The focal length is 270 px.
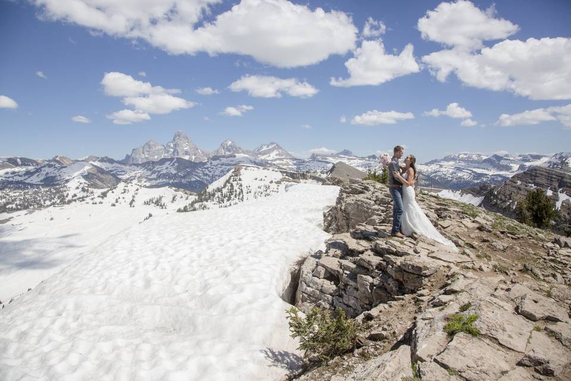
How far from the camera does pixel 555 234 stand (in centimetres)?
1652

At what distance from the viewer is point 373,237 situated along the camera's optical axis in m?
12.3

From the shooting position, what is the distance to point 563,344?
5305 mm

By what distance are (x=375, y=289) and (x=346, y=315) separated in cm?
157

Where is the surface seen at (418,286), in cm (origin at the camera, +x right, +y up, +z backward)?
(425, -305, -864)

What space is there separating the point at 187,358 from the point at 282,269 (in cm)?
626

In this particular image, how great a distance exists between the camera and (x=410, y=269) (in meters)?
8.72

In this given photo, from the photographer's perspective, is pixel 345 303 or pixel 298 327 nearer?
pixel 298 327

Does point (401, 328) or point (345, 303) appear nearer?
point (401, 328)

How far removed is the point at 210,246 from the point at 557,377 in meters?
15.4

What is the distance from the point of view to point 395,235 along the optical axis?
11.8 meters

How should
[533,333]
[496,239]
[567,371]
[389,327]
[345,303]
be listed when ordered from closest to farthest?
[567,371]
[533,333]
[389,327]
[345,303]
[496,239]

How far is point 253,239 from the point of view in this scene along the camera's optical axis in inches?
715

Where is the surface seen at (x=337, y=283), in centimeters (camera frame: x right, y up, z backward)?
(207, -368, -1075)

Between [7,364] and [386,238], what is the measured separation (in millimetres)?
13931

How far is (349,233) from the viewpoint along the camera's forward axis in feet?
46.1

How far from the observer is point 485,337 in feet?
18.4

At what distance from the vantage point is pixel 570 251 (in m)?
12.3

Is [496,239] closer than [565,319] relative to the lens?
No

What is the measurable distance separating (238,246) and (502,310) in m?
13.1

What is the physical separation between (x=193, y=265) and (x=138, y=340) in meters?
5.16

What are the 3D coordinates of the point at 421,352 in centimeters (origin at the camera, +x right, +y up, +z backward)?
(269, -321, -535)

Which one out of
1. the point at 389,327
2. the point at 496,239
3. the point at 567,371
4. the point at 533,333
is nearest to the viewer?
the point at 567,371
